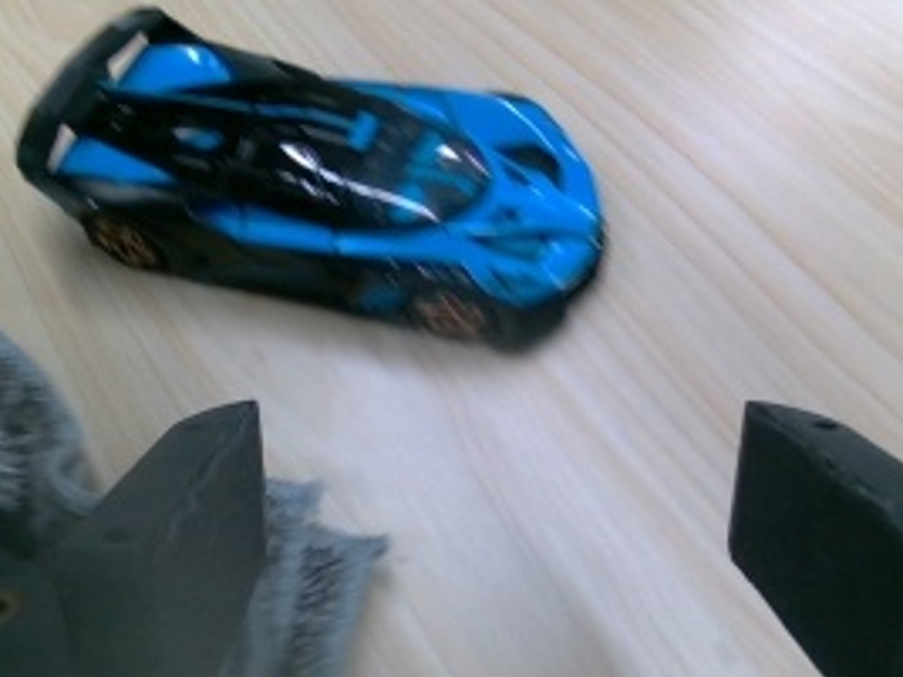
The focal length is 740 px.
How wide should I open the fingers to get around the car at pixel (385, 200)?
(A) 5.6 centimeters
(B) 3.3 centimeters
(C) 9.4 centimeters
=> A
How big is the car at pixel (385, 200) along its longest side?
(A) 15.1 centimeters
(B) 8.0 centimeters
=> A
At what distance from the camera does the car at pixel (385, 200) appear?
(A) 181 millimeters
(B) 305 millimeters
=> A
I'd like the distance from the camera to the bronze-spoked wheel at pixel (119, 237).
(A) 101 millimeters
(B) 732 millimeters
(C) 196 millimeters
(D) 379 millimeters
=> C
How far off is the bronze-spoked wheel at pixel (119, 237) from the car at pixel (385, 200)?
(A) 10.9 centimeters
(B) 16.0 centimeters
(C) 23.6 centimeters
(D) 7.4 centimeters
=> D
